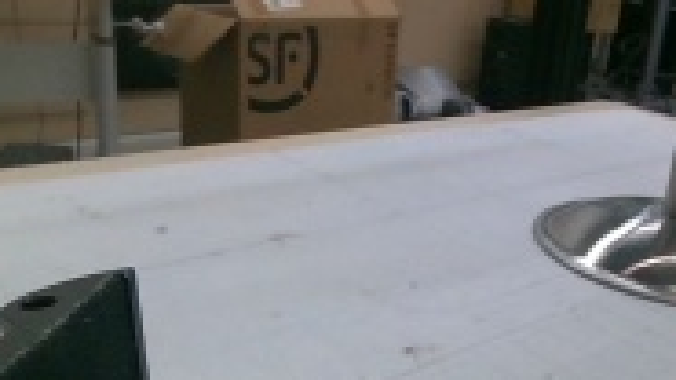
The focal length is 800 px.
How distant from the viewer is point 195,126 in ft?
7.018

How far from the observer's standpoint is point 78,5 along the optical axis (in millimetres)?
2369

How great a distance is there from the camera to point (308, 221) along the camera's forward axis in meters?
0.417

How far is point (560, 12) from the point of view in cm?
153.9

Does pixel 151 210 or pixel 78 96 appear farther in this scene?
pixel 78 96

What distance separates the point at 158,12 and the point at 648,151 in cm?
197.8

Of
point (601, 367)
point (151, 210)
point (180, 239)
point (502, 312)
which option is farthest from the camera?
point (151, 210)

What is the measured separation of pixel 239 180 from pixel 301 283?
13.8cm

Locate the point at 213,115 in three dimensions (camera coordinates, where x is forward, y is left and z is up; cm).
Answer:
(205.5, 29.8, 18.1)

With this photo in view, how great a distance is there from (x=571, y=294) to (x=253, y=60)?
166.0 cm

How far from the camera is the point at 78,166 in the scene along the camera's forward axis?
0.476m

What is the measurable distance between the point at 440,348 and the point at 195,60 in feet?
5.596

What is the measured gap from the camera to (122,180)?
45.7 cm

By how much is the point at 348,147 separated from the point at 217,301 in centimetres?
24.6

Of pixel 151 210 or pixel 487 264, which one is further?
pixel 151 210

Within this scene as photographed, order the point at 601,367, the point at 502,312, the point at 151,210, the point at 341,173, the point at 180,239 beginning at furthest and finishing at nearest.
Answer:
the point at 341,173 → the point at 151,210 → the point at 180,239 → the point at 502,312 → the point at 601,367

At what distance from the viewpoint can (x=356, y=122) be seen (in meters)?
2.206

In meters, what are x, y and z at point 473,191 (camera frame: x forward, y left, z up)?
(0.482, -0.084, -0.001)

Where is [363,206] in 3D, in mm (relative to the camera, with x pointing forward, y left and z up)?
(446, -16, -10)

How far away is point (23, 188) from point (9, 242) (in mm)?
70

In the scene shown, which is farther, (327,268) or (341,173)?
(341,173)

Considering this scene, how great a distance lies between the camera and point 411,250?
39.0 centimetres

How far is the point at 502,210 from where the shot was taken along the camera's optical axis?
45.2cm
